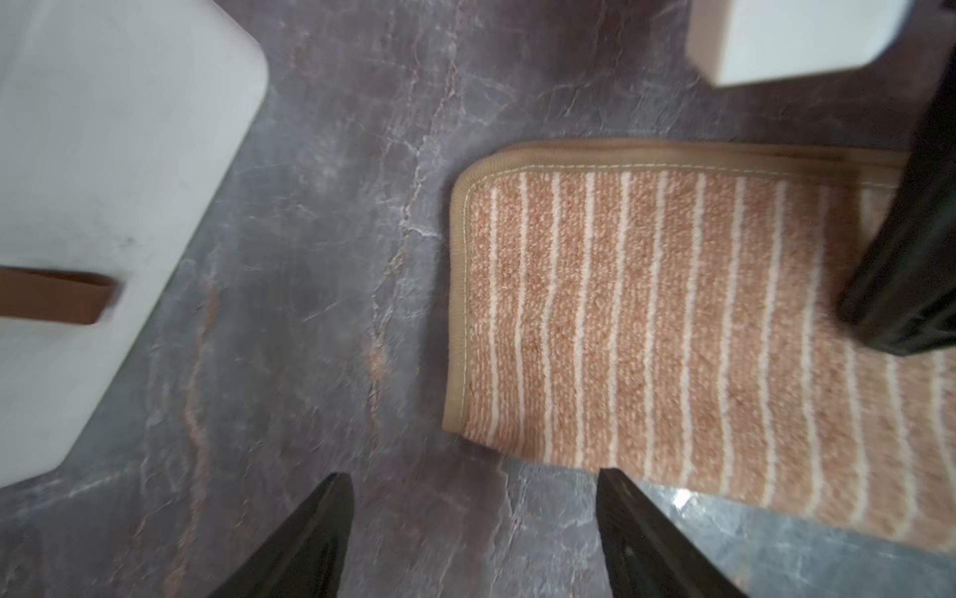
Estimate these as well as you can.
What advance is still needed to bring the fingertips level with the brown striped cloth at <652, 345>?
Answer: roughly 4.8 cm
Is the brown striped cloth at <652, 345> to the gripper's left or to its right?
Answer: right
